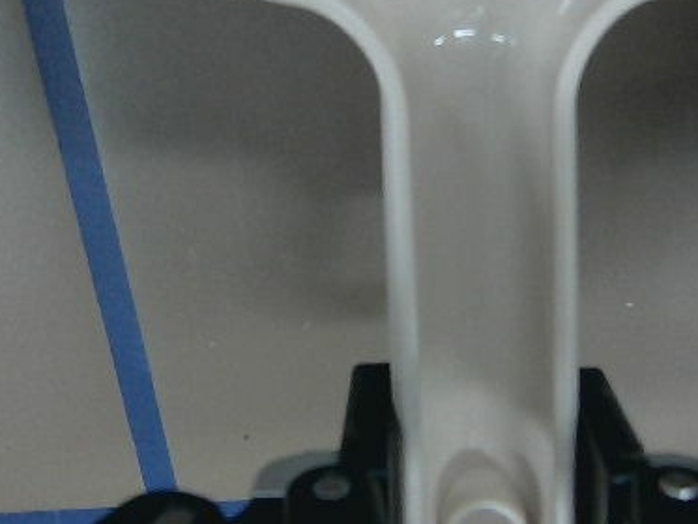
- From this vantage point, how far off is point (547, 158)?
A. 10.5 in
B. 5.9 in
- B
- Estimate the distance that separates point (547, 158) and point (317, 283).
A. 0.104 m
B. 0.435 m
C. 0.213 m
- A
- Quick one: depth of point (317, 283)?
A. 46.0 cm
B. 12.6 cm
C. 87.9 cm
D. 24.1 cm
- D
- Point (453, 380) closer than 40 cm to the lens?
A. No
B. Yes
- B
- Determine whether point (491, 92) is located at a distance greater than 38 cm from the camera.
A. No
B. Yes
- A
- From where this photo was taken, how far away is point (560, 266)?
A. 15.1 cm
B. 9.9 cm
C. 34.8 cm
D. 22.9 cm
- A
